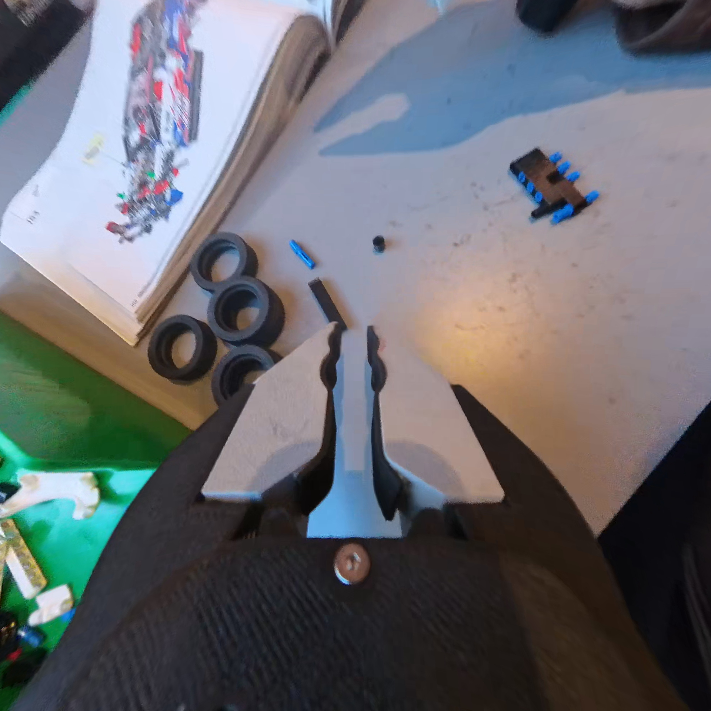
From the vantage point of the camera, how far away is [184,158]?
0.694 ft

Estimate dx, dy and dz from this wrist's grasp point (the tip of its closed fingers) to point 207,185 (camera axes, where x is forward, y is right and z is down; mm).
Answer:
(49, -100, -100)

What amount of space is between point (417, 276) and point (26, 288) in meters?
0.32

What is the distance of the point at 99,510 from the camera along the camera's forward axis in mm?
195

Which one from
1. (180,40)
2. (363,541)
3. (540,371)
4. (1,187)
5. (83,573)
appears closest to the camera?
(363,541)

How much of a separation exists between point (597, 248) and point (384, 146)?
0.15 m

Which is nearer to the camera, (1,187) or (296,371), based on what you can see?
(296,371)

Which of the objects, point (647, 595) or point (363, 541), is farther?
point (647, 595)

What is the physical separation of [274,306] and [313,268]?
3.9cm

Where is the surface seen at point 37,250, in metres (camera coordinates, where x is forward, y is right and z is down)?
(0.249, -0.266, -0.088)

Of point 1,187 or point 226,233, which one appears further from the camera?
point 1,187

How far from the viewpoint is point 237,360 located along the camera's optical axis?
0.576ft

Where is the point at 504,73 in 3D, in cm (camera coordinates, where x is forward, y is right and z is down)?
(19.4, 9.7, -18.3)

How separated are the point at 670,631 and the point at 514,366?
0.21m

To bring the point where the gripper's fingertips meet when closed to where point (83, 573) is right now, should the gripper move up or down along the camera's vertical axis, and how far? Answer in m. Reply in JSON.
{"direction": "down", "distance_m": 0.154}

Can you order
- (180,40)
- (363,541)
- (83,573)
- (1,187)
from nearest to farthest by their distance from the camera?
(363,541) → (83,573) → (180,40) → (1,187)

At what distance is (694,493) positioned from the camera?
19.5 centimetres

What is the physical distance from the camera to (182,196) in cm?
20.8

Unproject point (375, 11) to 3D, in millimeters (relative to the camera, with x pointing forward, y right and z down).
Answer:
(226, 15, -260)

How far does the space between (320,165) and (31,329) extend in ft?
0.86

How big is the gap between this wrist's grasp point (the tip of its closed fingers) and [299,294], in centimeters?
6.3

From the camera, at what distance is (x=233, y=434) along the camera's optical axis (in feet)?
0.26

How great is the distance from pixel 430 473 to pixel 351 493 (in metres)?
0.11

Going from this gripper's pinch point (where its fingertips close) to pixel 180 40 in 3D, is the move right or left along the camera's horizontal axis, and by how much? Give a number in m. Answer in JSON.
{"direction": "left", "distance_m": 0.125}

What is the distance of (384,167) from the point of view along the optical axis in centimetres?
20.0

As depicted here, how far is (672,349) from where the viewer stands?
0.487ft

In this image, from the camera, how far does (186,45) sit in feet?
0.69
